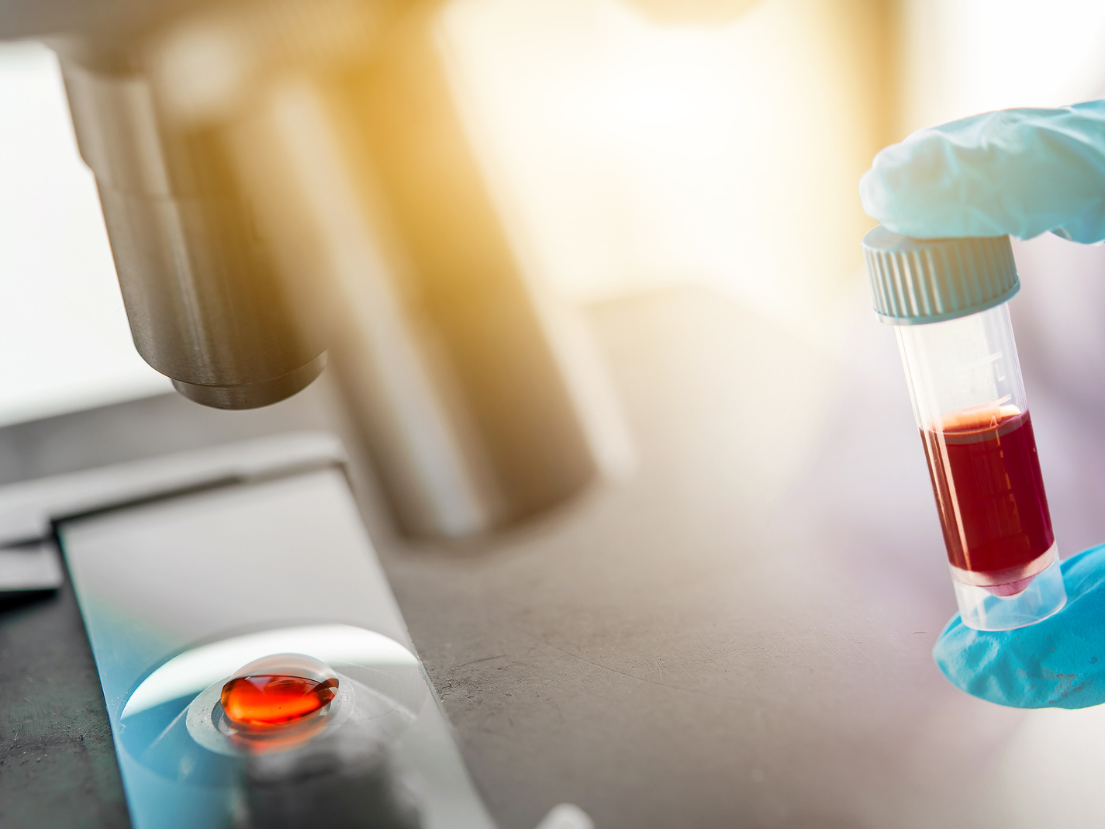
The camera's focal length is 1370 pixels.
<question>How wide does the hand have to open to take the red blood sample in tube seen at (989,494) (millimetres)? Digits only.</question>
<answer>13</answer>
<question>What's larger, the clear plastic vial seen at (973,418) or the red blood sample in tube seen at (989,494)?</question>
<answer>clear plastic vial</answer>
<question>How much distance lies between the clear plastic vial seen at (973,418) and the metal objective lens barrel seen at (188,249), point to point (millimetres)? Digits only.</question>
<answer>90</answer>
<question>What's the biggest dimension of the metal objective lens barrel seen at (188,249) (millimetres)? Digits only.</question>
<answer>39</answer>
